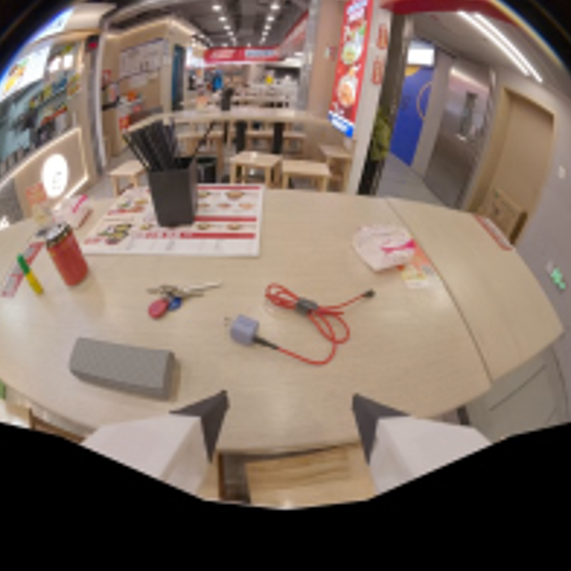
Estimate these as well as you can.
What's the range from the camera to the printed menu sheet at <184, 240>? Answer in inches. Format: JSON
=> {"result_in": 18.0}
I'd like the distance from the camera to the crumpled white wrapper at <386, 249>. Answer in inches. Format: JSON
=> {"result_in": 16.9}
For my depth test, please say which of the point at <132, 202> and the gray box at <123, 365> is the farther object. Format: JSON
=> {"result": "point at <132, 202>"}
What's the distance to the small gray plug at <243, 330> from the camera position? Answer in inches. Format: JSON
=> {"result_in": 12.1}
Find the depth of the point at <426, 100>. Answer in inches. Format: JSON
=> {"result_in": 103.8}
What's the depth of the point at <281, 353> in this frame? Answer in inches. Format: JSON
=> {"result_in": 12.7}
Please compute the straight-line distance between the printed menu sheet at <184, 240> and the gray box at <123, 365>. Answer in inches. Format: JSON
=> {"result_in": 10.9}
